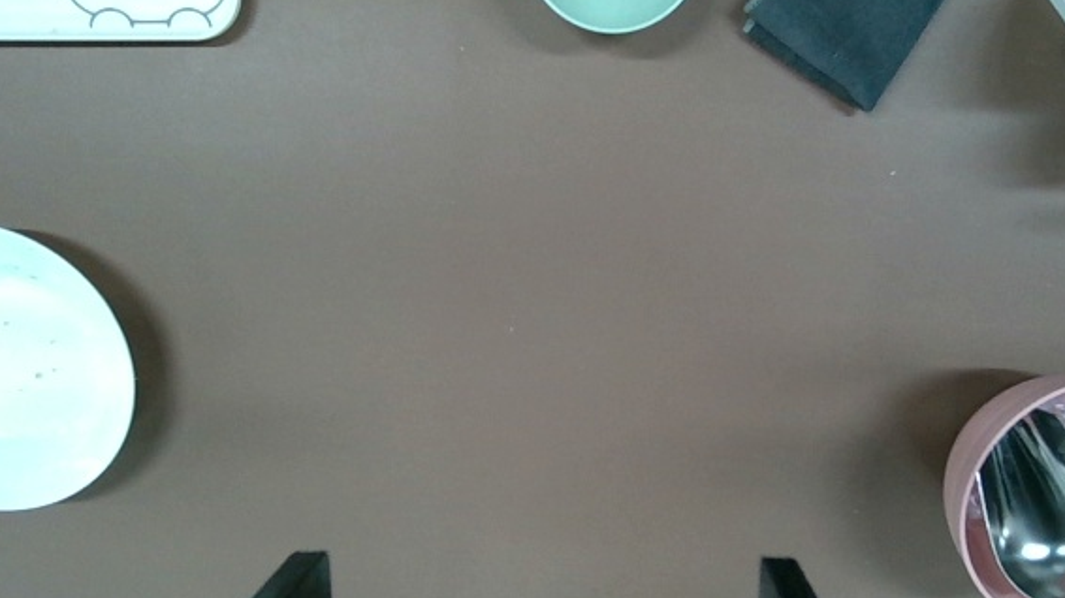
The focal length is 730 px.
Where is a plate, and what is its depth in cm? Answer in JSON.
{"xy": [61, 354], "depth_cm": 56.6}
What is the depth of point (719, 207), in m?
0.56
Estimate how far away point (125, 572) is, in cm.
61.1
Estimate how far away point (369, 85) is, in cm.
53.6
